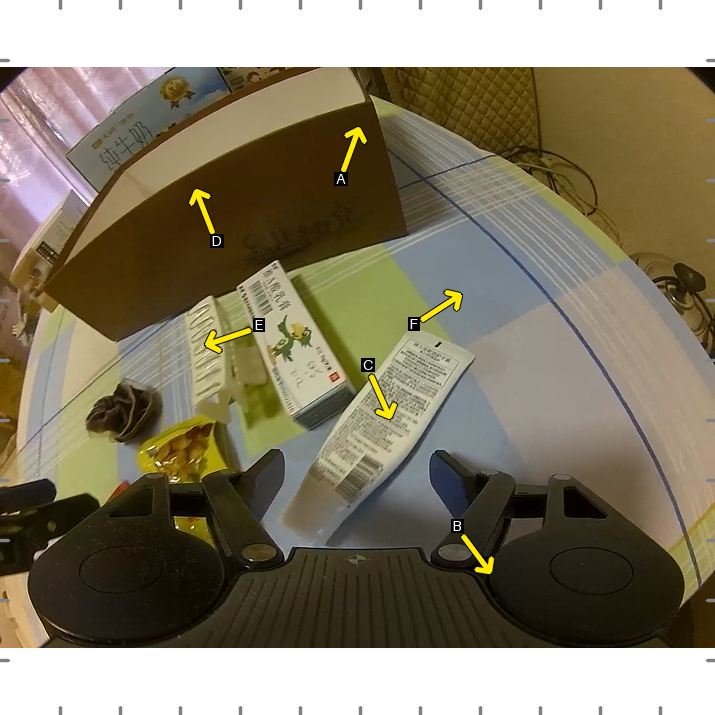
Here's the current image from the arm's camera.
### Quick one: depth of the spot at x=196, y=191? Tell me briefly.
Around 7.1 inches.

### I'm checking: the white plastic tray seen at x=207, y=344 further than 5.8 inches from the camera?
Yes

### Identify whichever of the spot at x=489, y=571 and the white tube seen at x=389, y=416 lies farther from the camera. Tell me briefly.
I'd go with the white tube seen at x=389, y=416.

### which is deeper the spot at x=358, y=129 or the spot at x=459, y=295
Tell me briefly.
The spot at x=459, y=295 is further away.

